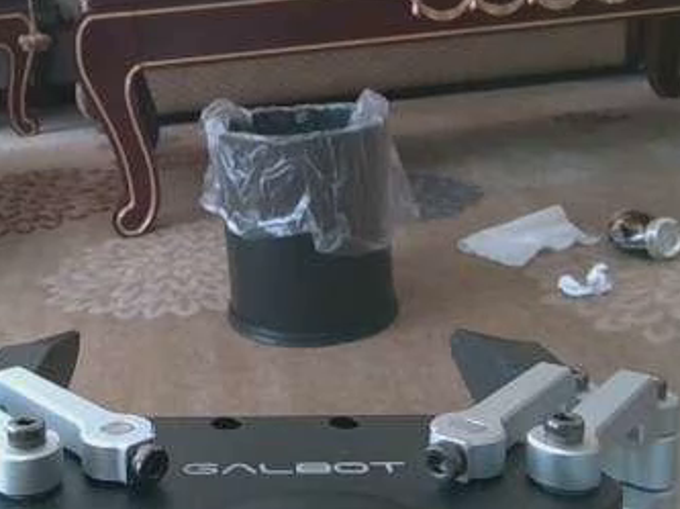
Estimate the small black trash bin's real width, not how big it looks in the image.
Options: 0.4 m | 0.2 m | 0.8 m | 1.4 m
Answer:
0.2 m
